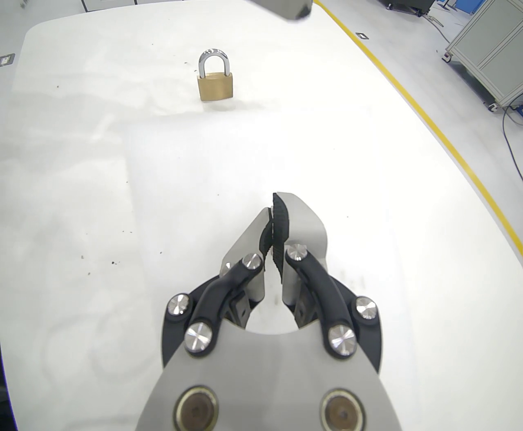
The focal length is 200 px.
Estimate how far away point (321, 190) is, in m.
0.234
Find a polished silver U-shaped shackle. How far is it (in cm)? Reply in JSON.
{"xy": [215, 52], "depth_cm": 23.0}
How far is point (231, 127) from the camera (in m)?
0.253
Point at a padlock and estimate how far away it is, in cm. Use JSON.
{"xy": [215, 87], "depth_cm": 25.3}
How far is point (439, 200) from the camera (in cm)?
25.8
